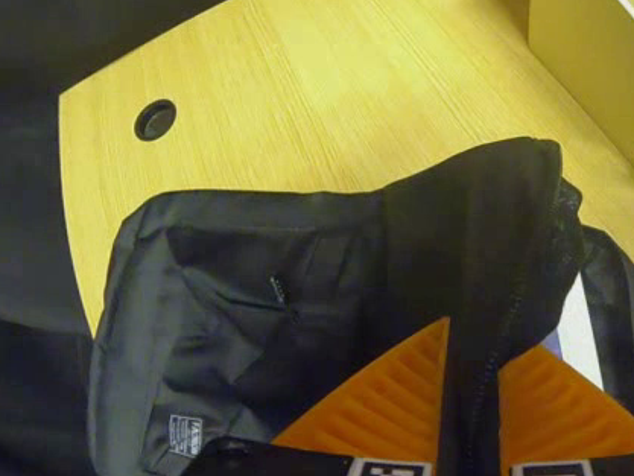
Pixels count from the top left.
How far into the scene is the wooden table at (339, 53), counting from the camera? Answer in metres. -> Roughly 0.474 m.
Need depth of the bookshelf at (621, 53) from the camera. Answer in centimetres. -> Roughly 26.4 cm.
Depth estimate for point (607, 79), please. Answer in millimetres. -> Roughly 304 mm.
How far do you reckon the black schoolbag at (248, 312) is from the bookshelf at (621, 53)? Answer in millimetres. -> roughly 350 mm
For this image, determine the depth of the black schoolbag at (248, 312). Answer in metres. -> About 0.371 m.
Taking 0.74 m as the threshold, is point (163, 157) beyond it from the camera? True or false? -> false
